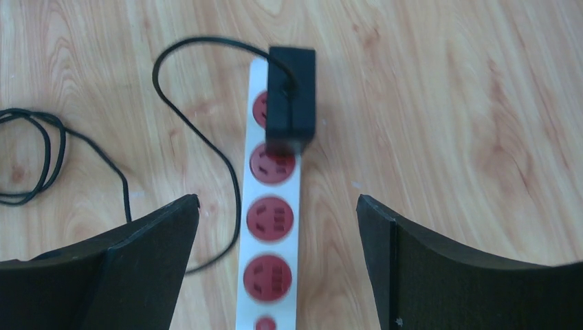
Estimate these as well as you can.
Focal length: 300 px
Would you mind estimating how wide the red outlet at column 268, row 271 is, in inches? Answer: About 1.4 inches
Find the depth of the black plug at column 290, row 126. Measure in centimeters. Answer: About 17.8 centimeters
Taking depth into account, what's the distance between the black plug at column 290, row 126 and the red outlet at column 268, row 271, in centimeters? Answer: About 11.5 centimeters
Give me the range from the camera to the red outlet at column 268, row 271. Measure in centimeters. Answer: About 22.4 centimeters
